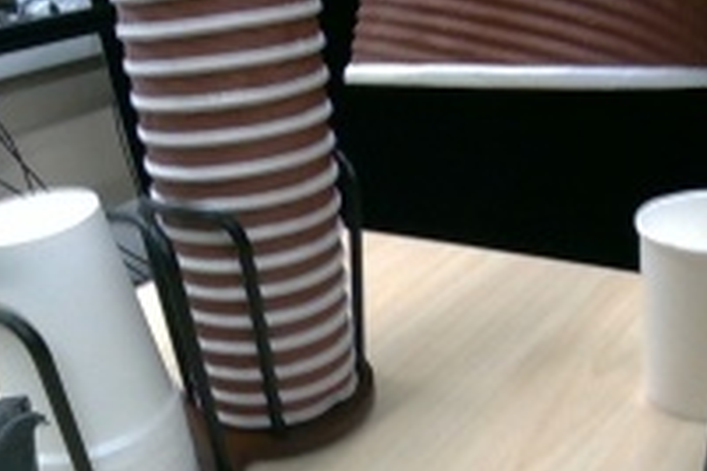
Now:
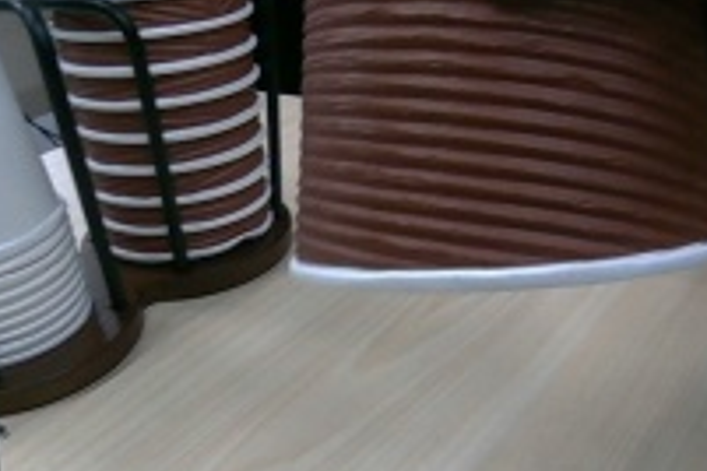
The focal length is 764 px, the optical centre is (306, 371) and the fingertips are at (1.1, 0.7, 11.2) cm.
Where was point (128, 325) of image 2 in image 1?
out of view
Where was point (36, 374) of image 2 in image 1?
out of view
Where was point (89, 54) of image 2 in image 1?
[201, 250]
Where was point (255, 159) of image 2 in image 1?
[343, 330]
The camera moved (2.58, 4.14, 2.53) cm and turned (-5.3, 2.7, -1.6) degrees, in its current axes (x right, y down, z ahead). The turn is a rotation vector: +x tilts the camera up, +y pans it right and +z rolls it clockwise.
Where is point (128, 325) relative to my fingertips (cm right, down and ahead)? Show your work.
In image 1: out of view, so can't triangulate
Estimated depth ≈ 31.9 cm
Right of the camera = (x - centre x) × depth / focal length = (128 - 306) × 31.9 / 764 = -7.4 cm
Down from the camera = (y - centre y) × depth / focal length = (325 - 371) × 31.9 / 764 = -1.9 cm
From the fingertips = (right, down, depth) - fingertips = (-7.4, -1.9, 31.9) - (1.1, 0.7, 11.2) = (-8.5, -2.6, 20.7) cm
Between the fingers? no
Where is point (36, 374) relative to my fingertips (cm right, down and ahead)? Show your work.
In image 1: out of view, so can't triangulate
Estimated depth ≈ 29.3 cm
Right of the camera = (x - centre x) × depth / focal length = (36 - 306) × 29.3 / 764 = -10.4 cm
Down from the camera = (y - centre y) × depth / focal length = (374 - 371) × 29.3 / 764 = 0.1 cm
From the fingertips = (right, down, depth) - fingertips = (-10.4, 0.1, 29.3) - (1.1, 0.7, 11.2) = (-11.5, -0.6, 18.1) cm
Between the fingers? no
